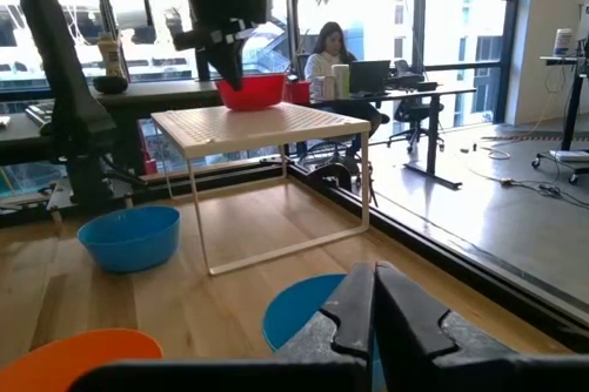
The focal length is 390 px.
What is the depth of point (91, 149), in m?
0.624
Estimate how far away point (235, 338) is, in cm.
34.9
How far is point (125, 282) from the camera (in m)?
0.444
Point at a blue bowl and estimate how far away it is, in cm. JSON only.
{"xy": [146, 244], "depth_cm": 44.5}
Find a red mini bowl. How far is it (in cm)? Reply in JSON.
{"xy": [260, 94], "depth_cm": 62.4}
